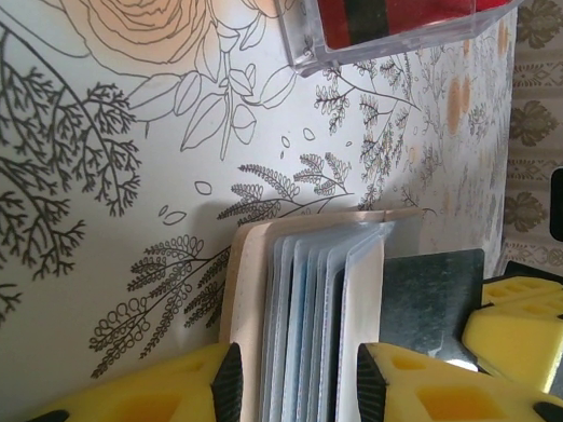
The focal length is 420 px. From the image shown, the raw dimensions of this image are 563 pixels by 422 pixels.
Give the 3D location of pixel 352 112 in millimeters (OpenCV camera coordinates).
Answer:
(26, -37, 156)

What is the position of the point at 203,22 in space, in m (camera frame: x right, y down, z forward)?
(-0.017, -0.041, 0.090)

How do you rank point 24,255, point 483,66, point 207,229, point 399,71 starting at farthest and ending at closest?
point 483,66
point 399,71
point 207,229
point 24,255

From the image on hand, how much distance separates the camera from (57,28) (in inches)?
2.58

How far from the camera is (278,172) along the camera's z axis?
120 mm

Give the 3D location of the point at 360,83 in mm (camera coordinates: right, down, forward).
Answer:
(30, -48, 159)

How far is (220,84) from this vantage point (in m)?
0.097

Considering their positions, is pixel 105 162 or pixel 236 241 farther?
pixel 236 241

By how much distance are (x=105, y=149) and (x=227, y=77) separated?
3.6 cm

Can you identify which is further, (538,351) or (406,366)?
(538,351)

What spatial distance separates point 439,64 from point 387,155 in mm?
98

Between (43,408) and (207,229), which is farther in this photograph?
(207,229)

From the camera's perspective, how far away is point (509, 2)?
11.6cm

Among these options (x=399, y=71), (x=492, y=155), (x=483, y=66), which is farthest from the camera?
(x=492, y=155)

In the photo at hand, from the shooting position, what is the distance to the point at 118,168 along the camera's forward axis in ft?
0.253

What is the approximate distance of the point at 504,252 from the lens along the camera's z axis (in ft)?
2.197

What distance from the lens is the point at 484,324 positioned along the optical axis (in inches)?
6.79

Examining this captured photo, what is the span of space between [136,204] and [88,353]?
28 millimetres

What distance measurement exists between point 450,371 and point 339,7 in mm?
92

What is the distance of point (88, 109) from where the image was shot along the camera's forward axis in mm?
71

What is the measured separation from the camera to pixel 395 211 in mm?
194

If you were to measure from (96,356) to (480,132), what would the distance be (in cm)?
39.0

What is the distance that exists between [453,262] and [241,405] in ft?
0.349
